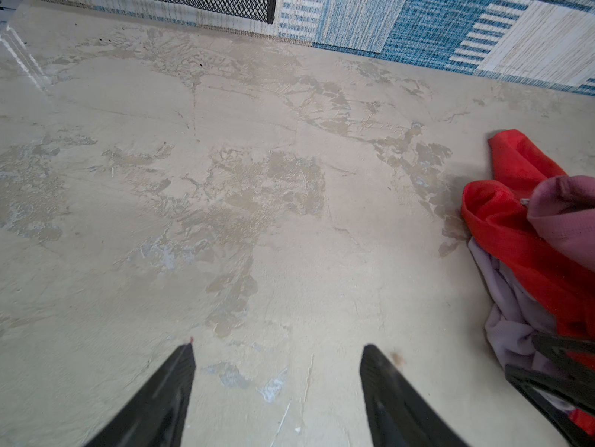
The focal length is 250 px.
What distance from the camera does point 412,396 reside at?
0.07 m

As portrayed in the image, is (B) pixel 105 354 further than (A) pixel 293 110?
No

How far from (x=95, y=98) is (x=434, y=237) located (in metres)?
0.45

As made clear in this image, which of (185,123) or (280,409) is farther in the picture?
(185,123)

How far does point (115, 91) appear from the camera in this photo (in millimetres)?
296

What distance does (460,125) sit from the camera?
1.405 ft

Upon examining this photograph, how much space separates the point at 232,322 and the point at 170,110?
254 millimetres

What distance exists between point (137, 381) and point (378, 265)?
250mm

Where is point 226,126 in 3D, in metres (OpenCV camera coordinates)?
(-0.094, -0.118, 0.315)

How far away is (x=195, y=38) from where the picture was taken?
1.208 ft

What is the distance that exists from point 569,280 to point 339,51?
442 mm

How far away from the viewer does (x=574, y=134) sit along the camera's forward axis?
0.49 metres

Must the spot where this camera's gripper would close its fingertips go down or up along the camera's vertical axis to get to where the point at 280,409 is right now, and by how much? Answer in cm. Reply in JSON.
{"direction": "down", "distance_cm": 9.7}

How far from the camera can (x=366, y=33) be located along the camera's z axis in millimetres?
446

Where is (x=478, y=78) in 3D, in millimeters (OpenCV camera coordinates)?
(342, -259, 501)

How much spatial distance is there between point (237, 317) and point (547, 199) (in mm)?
344

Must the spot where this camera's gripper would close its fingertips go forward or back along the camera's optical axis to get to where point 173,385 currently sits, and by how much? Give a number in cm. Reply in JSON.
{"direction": "back", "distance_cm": 2.0}

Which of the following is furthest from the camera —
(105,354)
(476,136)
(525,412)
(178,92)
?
(476,136)

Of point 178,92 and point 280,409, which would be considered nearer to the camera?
point 280,409

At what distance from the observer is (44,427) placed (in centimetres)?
17.0

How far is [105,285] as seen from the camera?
0.21 meters

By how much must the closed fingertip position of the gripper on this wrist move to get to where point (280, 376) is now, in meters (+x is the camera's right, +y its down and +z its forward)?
(-0.007, 0.077, 0.128)

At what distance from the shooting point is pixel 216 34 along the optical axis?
38.3 centimetres

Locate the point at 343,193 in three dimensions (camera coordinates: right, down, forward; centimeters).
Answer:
(5.5, -3.6, 31.8)

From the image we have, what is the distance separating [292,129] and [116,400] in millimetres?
321

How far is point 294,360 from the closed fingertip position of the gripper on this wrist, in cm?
15.2

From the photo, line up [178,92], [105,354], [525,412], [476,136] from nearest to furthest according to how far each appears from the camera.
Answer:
[105,354] < [525,412] < [178,92] < [476,136]
